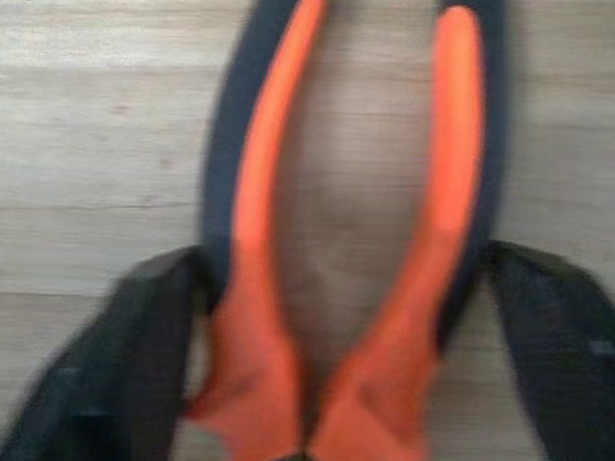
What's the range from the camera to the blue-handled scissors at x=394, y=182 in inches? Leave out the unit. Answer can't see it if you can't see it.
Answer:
can't see it
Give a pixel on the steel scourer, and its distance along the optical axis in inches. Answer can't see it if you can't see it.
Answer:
can't see it
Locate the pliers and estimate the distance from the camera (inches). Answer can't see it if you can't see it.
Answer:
x=255, y=232, 3.8 inches
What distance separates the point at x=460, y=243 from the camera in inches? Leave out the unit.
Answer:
3.8
